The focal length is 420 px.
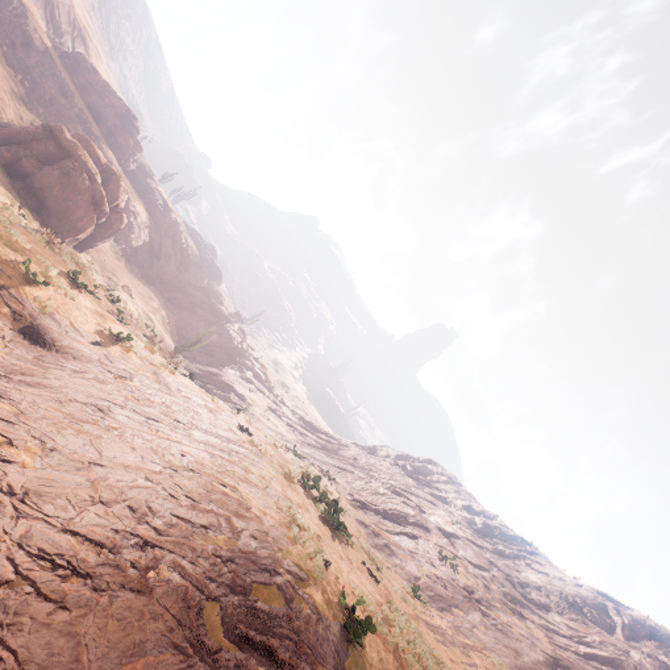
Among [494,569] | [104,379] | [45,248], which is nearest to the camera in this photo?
[104,379]

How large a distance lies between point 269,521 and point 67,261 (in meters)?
14.2

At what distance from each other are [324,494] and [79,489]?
7568mm

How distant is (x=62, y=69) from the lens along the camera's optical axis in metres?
44.5

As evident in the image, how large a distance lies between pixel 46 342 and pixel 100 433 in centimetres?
464

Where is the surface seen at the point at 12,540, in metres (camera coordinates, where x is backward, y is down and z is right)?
(-4.26, 2.05, -3.23)

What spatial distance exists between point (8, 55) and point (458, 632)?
55.6 meters

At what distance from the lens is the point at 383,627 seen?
7.85m

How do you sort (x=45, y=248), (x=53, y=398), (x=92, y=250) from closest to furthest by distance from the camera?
(x=53, y=398) → (x=45, y=248) → (x=92, y=250)

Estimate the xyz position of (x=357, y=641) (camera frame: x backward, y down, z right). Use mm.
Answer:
(-6343, 4518, 326)

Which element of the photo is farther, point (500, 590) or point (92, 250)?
point (92, 250)

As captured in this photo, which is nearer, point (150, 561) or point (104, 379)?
point (150, 561)

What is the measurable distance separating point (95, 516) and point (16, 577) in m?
1.18

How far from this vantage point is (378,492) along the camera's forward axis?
3034cm

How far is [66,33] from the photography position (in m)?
51.8

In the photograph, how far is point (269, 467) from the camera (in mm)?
10594

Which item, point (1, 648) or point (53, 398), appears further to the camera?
point (53, 398)

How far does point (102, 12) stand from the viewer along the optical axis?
2758 inches

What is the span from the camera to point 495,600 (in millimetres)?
24044

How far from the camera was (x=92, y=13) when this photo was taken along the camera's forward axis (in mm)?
66512

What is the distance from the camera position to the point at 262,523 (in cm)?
709

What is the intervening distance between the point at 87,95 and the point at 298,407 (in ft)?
149

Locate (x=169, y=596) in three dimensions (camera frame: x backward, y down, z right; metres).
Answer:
(-4.88, 2.98, -1.90)
